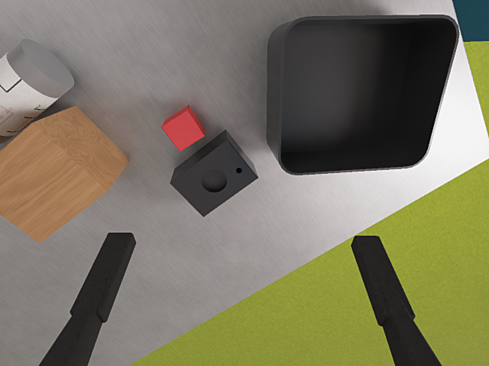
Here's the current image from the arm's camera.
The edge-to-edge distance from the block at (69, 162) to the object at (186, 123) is 5.3 centimetres.
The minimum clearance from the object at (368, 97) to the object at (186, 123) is 6.1 centimetres.
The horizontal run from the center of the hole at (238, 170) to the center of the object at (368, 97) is 11.7 centimetres.
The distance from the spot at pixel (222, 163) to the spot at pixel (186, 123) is 4.8 centimetres.
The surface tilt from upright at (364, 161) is 0°.
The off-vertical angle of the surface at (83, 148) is 0°.
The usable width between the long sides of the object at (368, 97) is 11.7 centimetres.
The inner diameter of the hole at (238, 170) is 0.6 centimetres.
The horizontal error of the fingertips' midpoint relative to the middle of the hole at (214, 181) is 4.5 centimetres.
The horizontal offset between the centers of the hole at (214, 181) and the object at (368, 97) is 14.2 centimetres.
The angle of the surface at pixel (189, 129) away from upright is 90°.
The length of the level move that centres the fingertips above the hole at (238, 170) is 3.5 centimetres.
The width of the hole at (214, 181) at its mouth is 2.4 centimetres.
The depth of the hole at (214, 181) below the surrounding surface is 0.7 centimetres.
